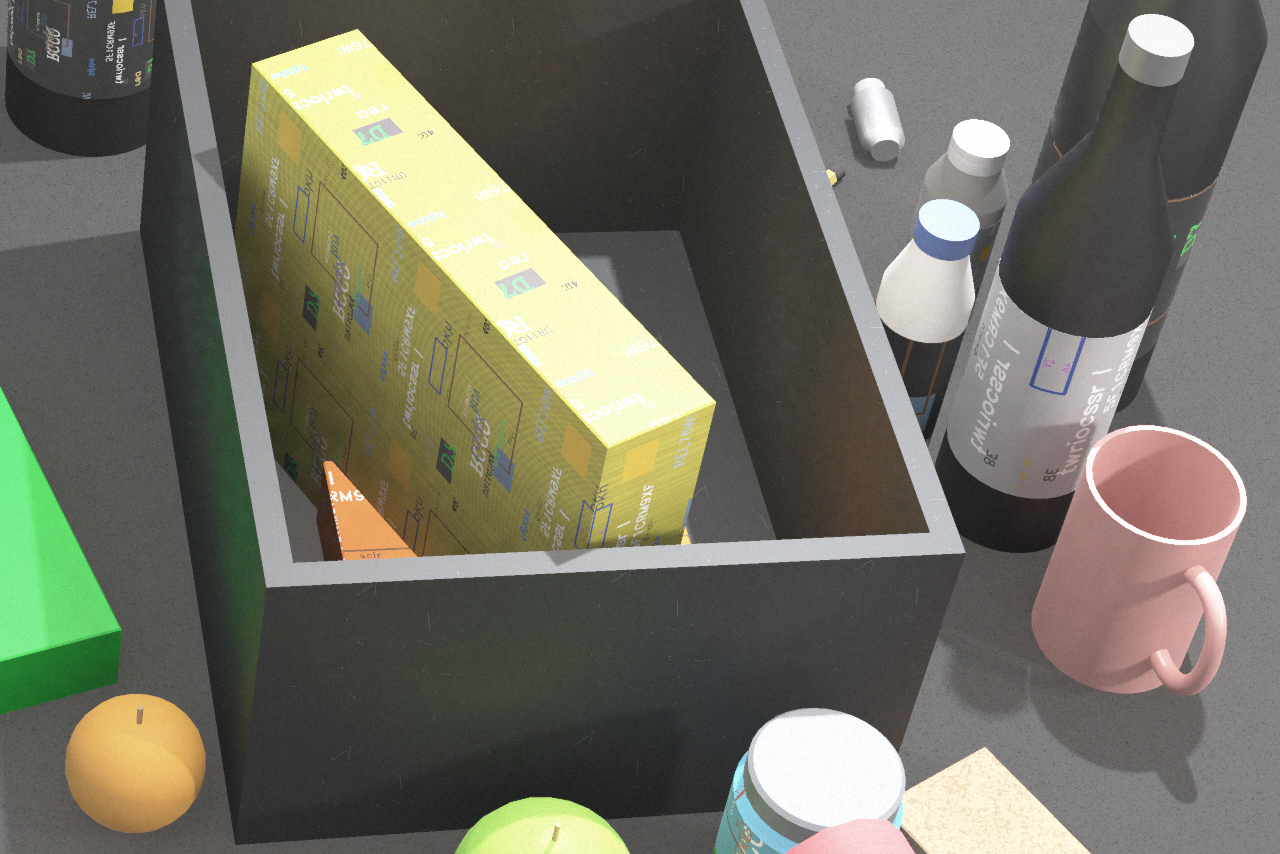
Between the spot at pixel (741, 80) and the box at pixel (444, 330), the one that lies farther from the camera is the spot at pixel (741, 80).
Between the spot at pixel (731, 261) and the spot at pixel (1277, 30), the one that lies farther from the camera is the spot at pixel (1277, 30).
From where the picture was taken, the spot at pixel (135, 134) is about 1.77m away.
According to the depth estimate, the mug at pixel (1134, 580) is 1.56m from the camera.
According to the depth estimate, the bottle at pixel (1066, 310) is 1.56m from the camera.
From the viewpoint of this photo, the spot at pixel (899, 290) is 1.63m away.
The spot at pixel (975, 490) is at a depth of 1.65m.
